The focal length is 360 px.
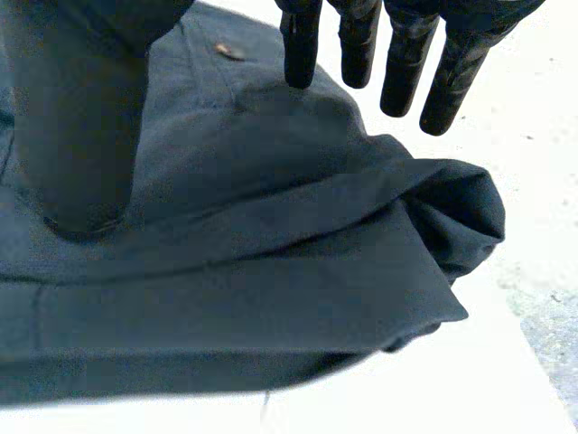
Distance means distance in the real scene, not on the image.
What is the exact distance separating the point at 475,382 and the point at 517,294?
52.5 cm

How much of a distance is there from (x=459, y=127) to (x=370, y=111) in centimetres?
12.1

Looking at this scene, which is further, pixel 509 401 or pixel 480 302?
pixel 480 302

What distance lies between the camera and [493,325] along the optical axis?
18.4 cm

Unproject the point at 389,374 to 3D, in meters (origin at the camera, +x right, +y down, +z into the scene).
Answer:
(0.038, 0.058, 0.128)

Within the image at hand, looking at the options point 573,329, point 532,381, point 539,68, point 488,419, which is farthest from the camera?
point 573,329

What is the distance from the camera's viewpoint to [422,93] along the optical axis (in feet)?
1.54

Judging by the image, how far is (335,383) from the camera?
0.378 ft

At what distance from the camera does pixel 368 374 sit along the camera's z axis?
0.12m

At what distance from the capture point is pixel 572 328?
1.907 feet

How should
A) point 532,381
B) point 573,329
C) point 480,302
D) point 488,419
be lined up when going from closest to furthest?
point 488,419, point 532,381, point 480,302, point 573,329

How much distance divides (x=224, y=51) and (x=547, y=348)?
2.352 ft

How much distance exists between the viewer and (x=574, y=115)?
0.45 meters

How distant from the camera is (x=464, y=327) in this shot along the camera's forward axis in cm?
17.1

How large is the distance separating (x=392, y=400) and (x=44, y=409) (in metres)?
0.10

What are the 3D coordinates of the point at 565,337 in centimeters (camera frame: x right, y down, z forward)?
(47.0, 20.7, 59.2)

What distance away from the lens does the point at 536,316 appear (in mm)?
584

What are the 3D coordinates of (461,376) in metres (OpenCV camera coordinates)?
(0.072, 0.066, 0.144)

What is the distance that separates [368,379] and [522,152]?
479mm

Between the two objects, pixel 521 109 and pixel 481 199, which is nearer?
pixel 481 199

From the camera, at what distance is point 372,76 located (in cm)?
47.3

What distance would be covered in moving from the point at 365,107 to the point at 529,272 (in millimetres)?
368

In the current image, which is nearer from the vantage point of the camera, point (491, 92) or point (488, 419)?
point (488, 419)
